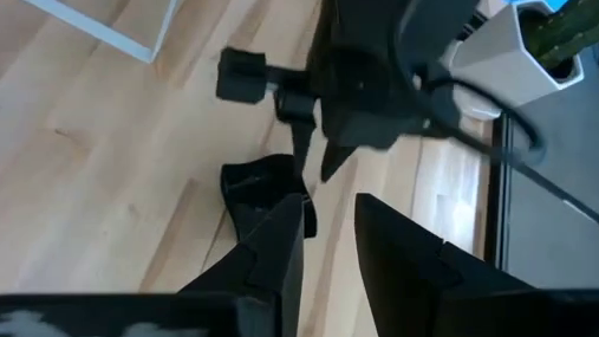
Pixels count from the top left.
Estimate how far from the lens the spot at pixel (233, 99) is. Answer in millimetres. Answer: 262 millimetres
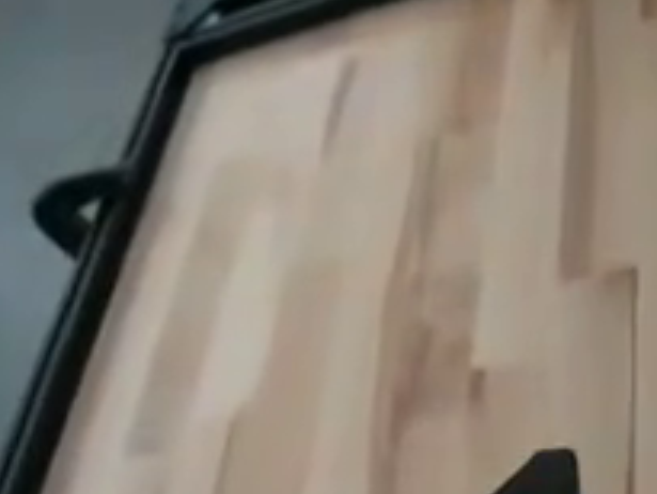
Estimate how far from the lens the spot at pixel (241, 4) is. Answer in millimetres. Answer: 855 millimetres
